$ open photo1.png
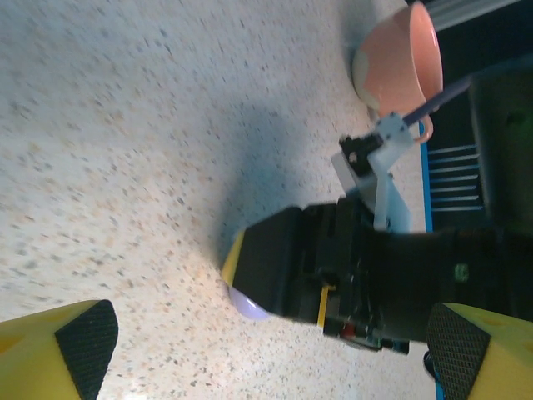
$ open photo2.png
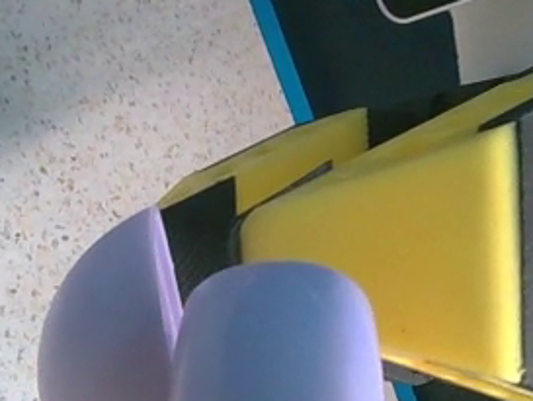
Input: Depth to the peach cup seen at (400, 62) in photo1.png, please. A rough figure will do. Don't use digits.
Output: Thirteen inches
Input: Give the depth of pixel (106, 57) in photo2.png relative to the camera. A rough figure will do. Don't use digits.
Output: Thirteen inches
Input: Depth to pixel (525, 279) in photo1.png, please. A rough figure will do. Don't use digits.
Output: Five inches
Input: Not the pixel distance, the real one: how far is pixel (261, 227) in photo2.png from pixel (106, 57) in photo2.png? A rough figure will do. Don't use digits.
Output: Nine inches
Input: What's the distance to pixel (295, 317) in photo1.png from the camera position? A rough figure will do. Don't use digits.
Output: Six inches
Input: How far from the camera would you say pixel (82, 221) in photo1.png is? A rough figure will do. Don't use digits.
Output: Six inches
